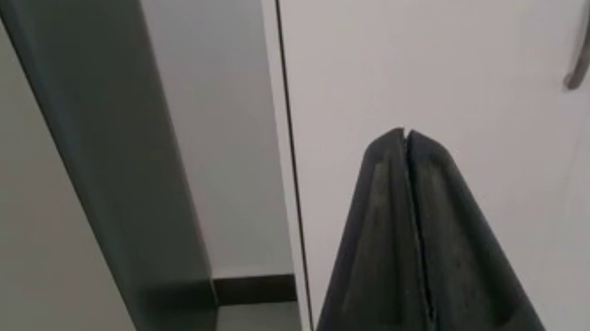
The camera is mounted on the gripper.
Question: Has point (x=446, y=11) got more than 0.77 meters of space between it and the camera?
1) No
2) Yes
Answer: 1

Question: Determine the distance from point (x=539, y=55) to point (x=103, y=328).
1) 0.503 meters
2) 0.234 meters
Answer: 1

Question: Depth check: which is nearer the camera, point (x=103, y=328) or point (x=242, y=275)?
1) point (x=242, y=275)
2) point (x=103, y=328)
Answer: 2

